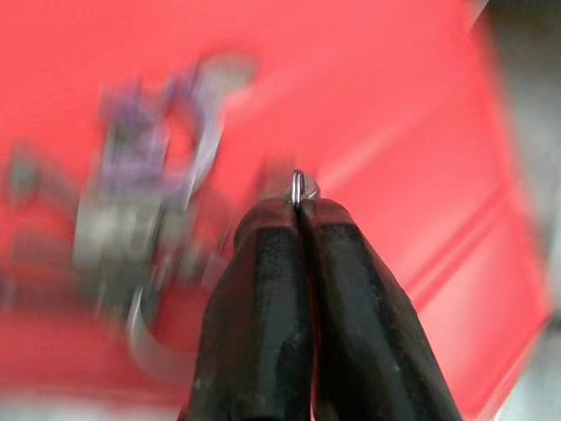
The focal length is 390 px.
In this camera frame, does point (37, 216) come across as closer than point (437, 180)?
Yes

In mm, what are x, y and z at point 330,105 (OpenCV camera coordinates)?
(19, -39, 143)

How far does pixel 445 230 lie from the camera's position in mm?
142

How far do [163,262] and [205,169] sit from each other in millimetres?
31

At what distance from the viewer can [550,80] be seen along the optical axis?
34.48 inches

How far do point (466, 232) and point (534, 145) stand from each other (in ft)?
2.772

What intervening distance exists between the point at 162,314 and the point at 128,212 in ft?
0.097

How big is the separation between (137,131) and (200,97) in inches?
0.95

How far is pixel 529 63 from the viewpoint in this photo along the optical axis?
0.873 meters

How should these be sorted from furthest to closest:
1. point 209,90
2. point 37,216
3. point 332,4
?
point 332,4 → point 209,90 → point 37,216

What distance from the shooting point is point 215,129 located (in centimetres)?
12.4

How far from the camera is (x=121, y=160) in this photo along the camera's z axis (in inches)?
4.40

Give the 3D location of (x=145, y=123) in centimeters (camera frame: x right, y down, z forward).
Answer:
(-4.2, -2.7, 11.9)

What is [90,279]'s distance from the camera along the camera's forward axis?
0.324 ft

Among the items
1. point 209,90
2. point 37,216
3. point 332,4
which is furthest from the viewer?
point 332,4

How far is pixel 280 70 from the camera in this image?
142 mm

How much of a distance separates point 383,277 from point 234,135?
0.078 m

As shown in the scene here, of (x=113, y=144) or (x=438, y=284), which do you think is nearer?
(x=113, y=144)

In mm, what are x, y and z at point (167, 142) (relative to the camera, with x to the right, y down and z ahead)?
(-35, -21, 118)

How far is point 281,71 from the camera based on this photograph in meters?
0.142

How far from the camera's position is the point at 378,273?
0.064 metres

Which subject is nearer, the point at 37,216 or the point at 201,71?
the point at 37,216

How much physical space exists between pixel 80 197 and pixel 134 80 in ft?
0.143
